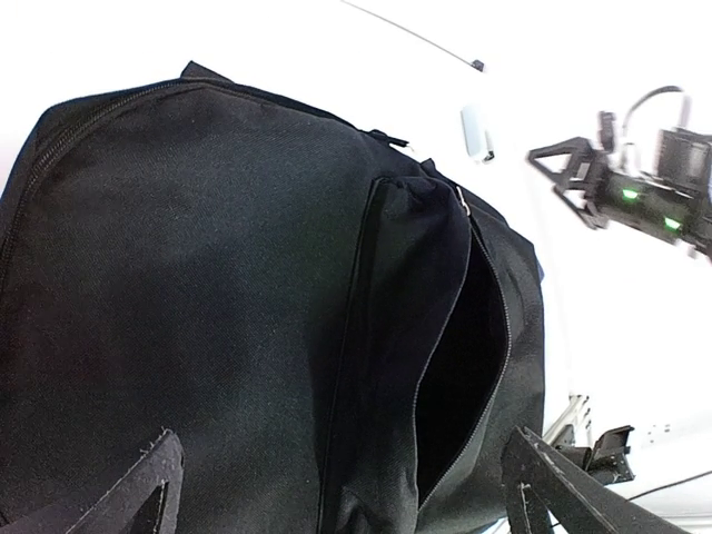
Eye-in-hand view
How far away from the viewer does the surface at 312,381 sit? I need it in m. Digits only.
0.194

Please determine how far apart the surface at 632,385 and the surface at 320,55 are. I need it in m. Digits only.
0.767

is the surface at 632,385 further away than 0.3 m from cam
Yes.

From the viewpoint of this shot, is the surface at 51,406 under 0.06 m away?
No.

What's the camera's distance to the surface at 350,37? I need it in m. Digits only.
0.447

